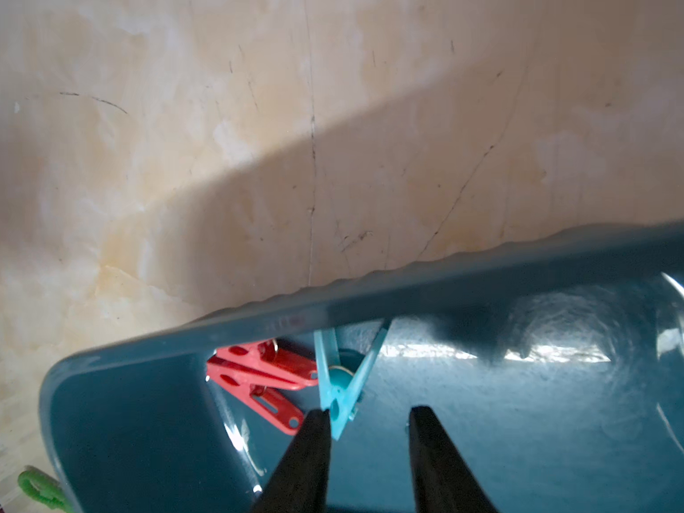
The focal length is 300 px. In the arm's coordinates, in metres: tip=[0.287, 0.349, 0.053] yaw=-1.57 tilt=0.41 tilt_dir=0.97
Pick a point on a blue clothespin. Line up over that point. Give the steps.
Blue clothespin: at (341, 383)
Going straight down, the gripper lands at: (397, 365)
Gap right in the image ~ -0.022 m
Gap up in the image ~ -0.007 m
Image right, in the arm's axes = (cos(yaw), sin(yaw)) = (cos(-1.57), sin(-1.57)) = (0.001, -1.000)
Image up, in the arm's axes = (-sin(yaw), cos(yaw)) = (1.000, 0.001)
Move = gap right * image right + gap up * image up = -0.022 * (0.001, -1.000) + (-0.007) * (1.000, 0.001) = (-0.007, 0.022) m
Goal = tip + move = (0.287, 0.349) + (-0.007, 0.022) = (0.280, 0.371) m
Distance to move = sqrt((-0.007)**2 + 0.022**2) = 0.023 m
Lined up to begin with (within 0.02 m)? 0.023 >= 0.02, so no
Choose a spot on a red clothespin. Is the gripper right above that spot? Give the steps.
Red clothespin: at (252, 369)
Going straight down, the gripper lands at: (397, 365)
Gap right in the image ~ -0.068 m
Gap up in the image ~ -0.009 m
Image right, in the arm's axes = (cos(yaw), sin(yaw)) = (cos(-1.57), sin(-1.57)) = (0.001, -1.000)
Image up, in the arm's axes = (-sin(yaw), cos(yaw)) = (1.000, 0.001)
Move = gap right * image right + gap up * image up = -0.068 * (0.001, -1.000) + (-0.009) * (1.000, 0.001) = (-0.009, 0.068) m
Goal = tip + move = (0.287, 0.349) + (-0.009, 0.068) = (0.278, 0.417) m
Distance to move = sqrt((-0.009)**2 + 0.068**2) = 0.069 m
Lined up (within 0.02 m)? 0.069 >= 0.02, so no
